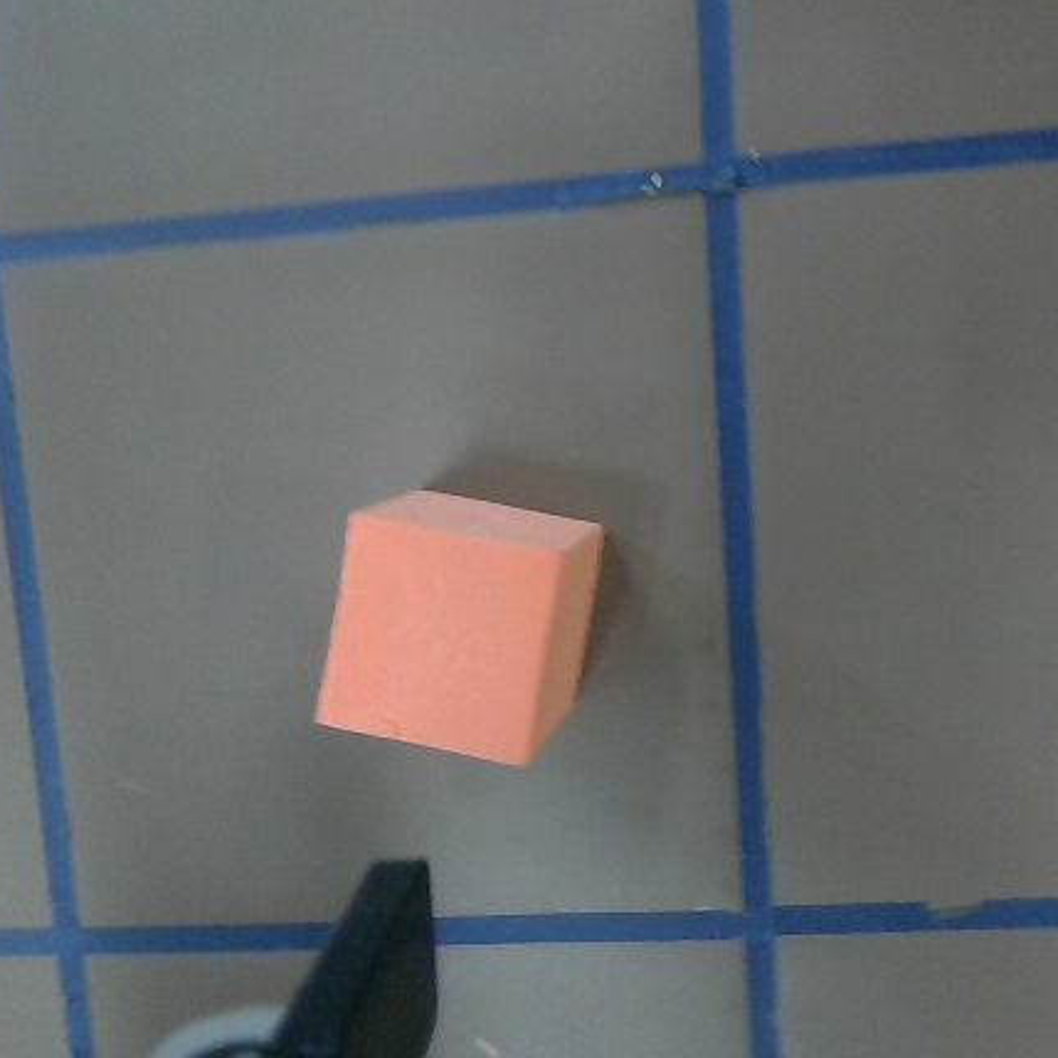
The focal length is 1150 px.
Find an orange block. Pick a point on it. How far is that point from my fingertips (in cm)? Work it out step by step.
Where the fingertips would meet: at (773, 882), depth ≈ 16.0 cm
Orange block: at (467, 595), depth ≈ 30.7 cm
Forward = object depth - fingertip depth = 30.7 - 16.0 = 14.7 cm
Right of the fingertips ≈ -7.1 cm
Down from the fingertips ≈ -2.4 cm
Straight-line distance = sqrt(forward^2 + right^2 + down^2) = sqrt(14.7^2 + (-7.1)^2 + (-2.4)^2) = 16.5 cm
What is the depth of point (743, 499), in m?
0.358
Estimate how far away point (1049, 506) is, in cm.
34.9
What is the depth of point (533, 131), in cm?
35.4
